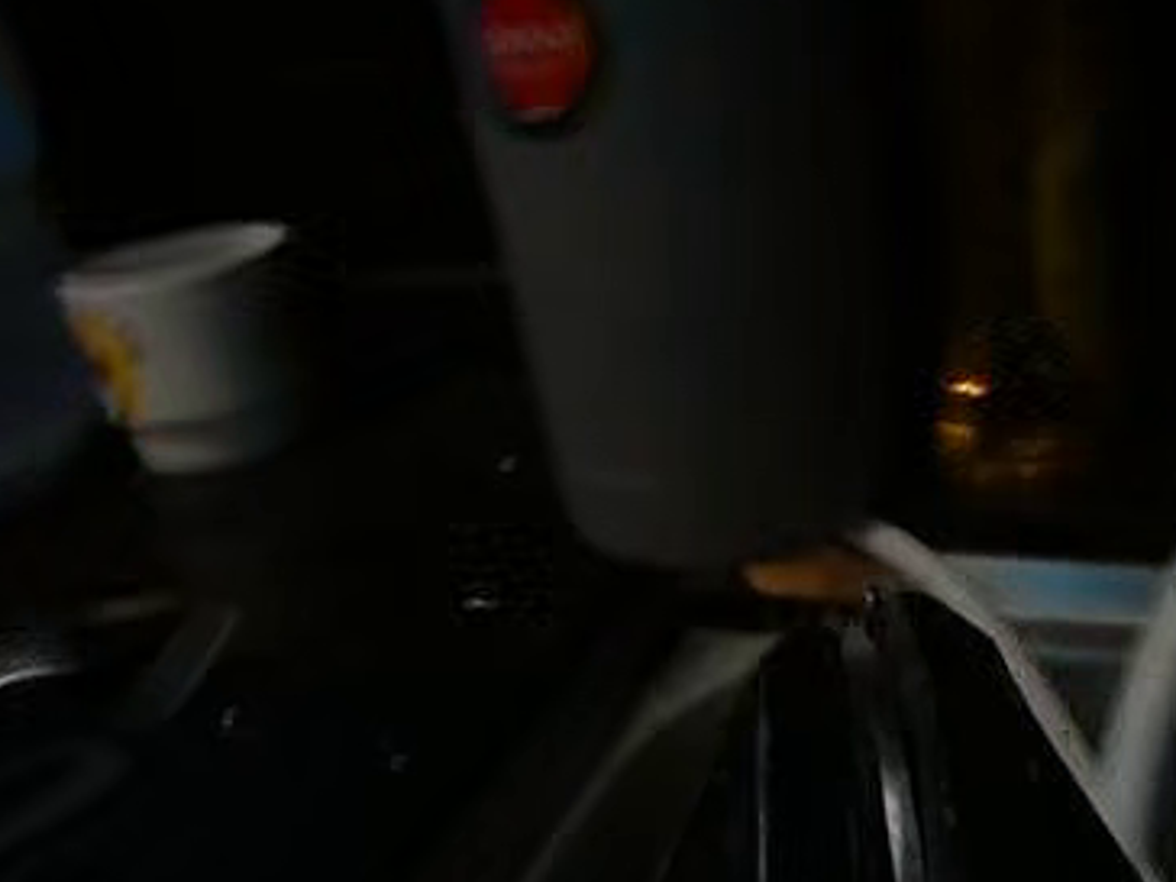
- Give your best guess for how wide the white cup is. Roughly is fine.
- Best guess: 73 mm.
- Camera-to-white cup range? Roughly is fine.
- About 494 mm.
